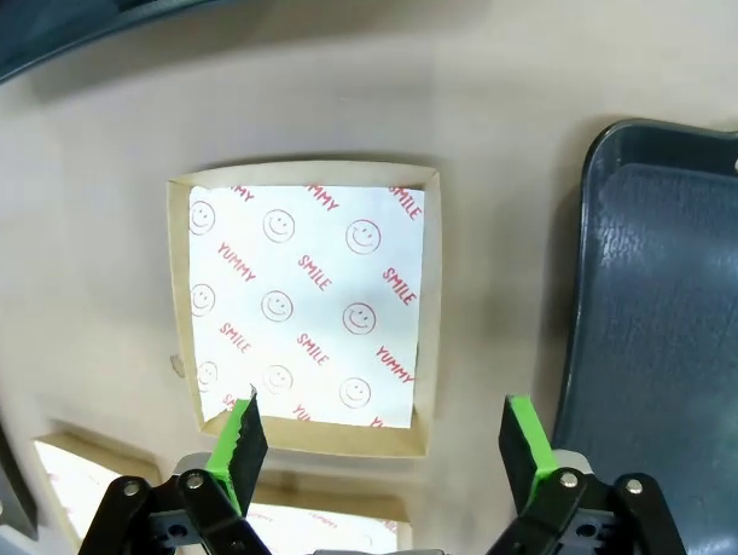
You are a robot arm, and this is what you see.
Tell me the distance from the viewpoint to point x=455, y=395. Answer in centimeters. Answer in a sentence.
Along the camera's viewing axis, point x=455, y=395 is 23.5 cm out.

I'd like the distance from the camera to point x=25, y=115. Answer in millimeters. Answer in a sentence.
From where the picture was taken, point x=25, y=115 is about 236 mm away.

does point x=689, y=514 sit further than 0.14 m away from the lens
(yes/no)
yes

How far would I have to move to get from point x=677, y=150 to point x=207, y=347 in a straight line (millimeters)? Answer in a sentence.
The straight-line distance between point x=677, y=150 and point x=207, y=347 is 281 mm.

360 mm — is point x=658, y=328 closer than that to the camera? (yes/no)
yes

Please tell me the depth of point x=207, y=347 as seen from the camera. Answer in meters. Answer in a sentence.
The range from the camera to point x=207, y=347 is 0.250 m.

